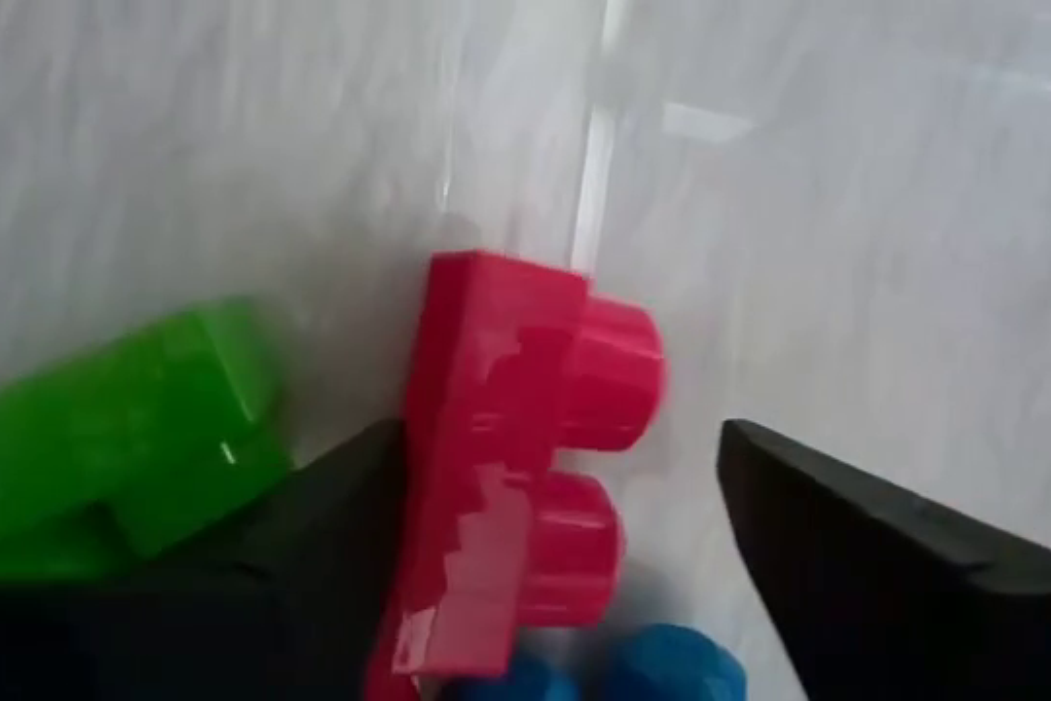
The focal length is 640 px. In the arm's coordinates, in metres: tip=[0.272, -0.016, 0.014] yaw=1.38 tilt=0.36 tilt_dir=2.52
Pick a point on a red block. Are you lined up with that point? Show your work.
Red block: at (524, 485)
Spot straight below the gripper: (564, 460)
Offset right in the picture ≈ -0.009 m
Offset up in the picture ≈ -0.001 m
Picture right, in the arm's axes = (cos(yaw), sin(yaw)) = (cos(1.38), sin(1.38)) = (0.190, 0.982)
Picture up, in the arm's axes = (-sin(yaw), cos(yaw)) = (-0.982, 0.190)
Move = offset right × picture right + offset up × picture up = -0.009 × (0.190, 0.982) + (-0.001) × (-0.982, 0.190) = (-0.001, -0.009) m
New position = tip + move = (0.272, -0.016) + (-0.001, -0.009) = (0.271, -0.025) m
Distance to move = √((-0.001)² + (-0.009)²) = 0.009 m
Lined up (within 0.02 m)? 0.009 < 0.02, so yes
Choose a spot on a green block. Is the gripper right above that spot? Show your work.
Green block: at (96, 458)
Spot straight below the gripper: (564, 460)
Offset right in the picture ≈ -0.069 m
Offset up in the picture ≈ 0.004 m
Picture right, in the arm's axes = (cos(yaw), sin(yaw)) = (cos(1.38), sin(1.38)) = (0.190, 0.982)
Picture up, in the arm's axes = (-sin(yaw), cos(yaw)) = (-0.982, 0.190)
Move = offset right × picture right + offset up × picture up = -0.069 × (0.190, 0.982) + 0.004 × (-0.982, 0.190) = (-0.017, -0.067) m
New position = tip + move = (0.272, -0.016) + (-0.017, -0.067) = (0.255, -0.083) m
Distance to move = √((-0.017)² + (-0.067)²) = 0.069 m
Lined up (within 0.02 m)? 0.069 ≥ 0.02, so no
